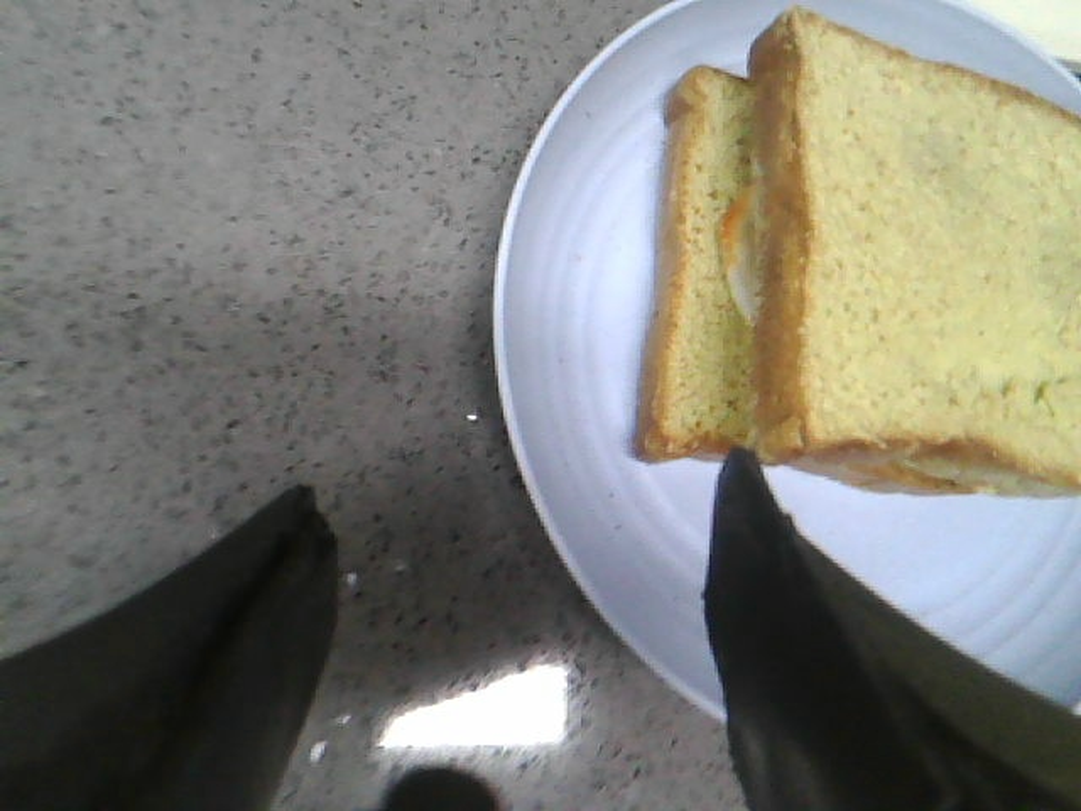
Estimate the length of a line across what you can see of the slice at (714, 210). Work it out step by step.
Physical size ≈ 11.4 cm
Opposite edges: (691, 455), (727, 75)
Size in the image = √((727 − 691)² + (455 − 75)²) = 382 px
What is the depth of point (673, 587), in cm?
23.0
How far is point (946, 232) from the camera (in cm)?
21.2
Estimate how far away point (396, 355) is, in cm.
23.5
